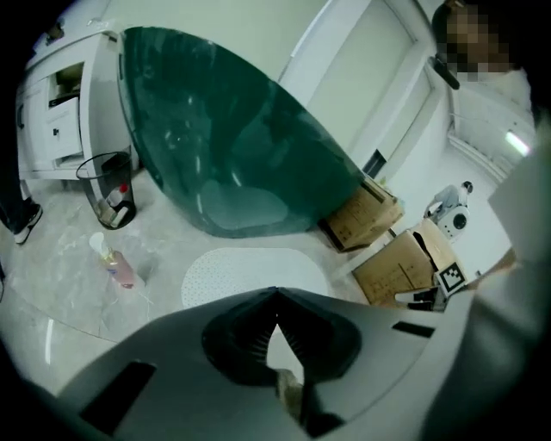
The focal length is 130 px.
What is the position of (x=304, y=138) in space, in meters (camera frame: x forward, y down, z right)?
(0.309, -0.220, 0.078)

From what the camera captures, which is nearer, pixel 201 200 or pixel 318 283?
pixel 201 200

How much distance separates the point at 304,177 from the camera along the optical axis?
1.432ft

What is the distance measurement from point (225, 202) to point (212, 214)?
7.3 cm

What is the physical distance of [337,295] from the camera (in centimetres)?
62.7

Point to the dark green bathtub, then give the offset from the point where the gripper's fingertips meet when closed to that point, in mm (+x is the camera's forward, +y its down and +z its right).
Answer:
(233,145), offset (151, -221, -100)

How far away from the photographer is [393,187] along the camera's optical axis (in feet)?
6.35

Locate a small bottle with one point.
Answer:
[117, 263]

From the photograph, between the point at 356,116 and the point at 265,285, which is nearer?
the point at 265,285

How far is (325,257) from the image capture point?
0.83m

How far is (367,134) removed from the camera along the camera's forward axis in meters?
1.15

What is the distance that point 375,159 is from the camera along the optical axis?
6.153 ft

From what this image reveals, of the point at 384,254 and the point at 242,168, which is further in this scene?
the point at 384,254

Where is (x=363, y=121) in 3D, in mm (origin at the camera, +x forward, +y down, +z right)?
(1072, -1114, 991)

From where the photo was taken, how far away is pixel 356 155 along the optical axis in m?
1.28

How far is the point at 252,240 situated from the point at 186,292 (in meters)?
0.39

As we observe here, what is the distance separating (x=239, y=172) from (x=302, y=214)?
0.43 meters

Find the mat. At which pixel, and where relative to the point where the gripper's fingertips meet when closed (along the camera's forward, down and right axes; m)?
(255,270), offset (0.443, 0.171, -0.096)

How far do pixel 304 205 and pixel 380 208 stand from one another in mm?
526

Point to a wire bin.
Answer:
(107, 190)

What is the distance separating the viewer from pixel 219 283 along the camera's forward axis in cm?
44.4
